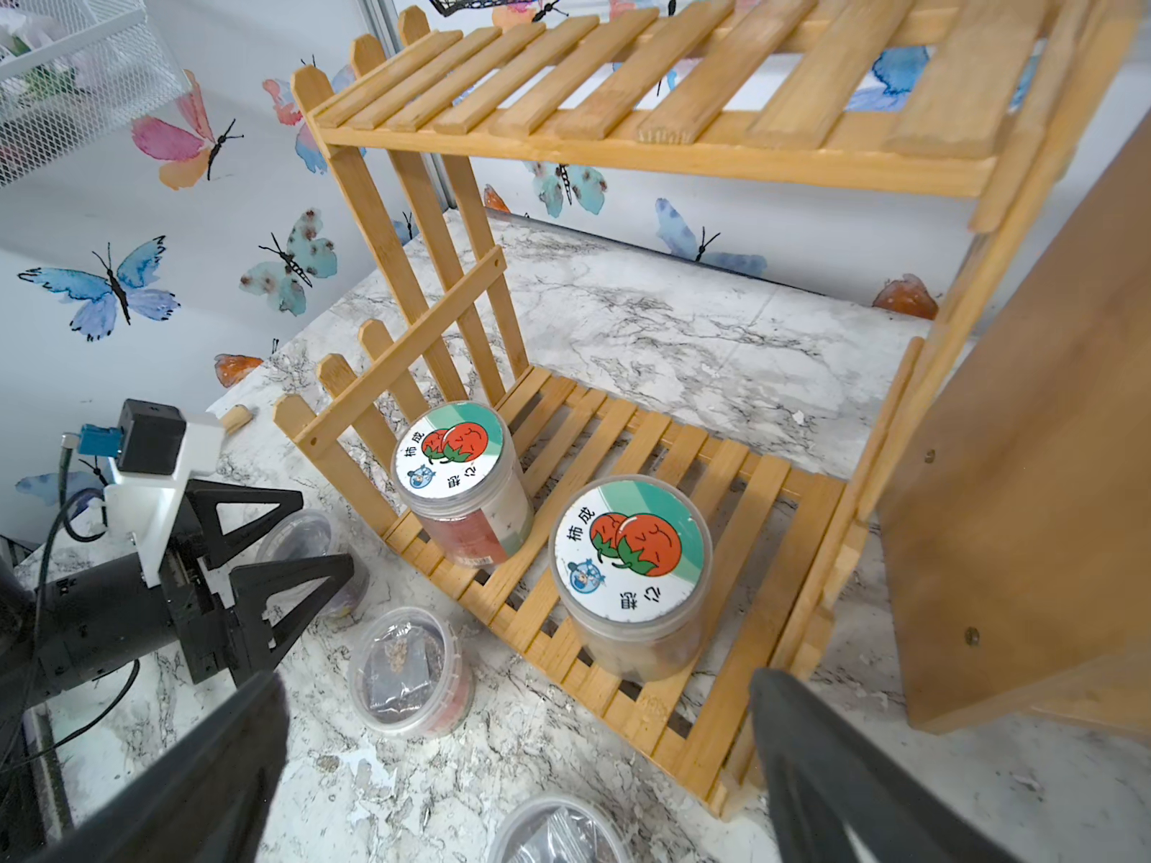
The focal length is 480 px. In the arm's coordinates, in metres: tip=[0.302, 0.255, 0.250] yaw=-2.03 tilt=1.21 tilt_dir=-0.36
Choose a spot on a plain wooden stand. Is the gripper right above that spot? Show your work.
Plain wooden stand: at (957, 148)
Going straight down, the gripper lands at: (602, 817)
Error right in the picture ≈ 0.110 m
Error up in the picture ≈ 0.089 m
Picture right, in the arm's axes = (cos(yaw), sin(yaw)) = (cos(-2.03), sin(-2.03)) = (-0.443, -0.896)
Picture up, in the arm's axes = (-sin(yaw), cos(yaw)) = (0.896, -0.443)
Move = error right × picture right + error up × picture up = 0.110 × (-0.443, -0.896) + 0.089 × (0.896, -0.443) = (0.031, -0.138) m
Target = tip + move = (0.302, 0.255) + (0.031, -0.138) = (0.333, 0.117) m
Distance to move = √(0.031² + (-0.138)²) = 0.141 m
Lined up (within 0.02 m)? 0.141 ≥ 0.02, so no
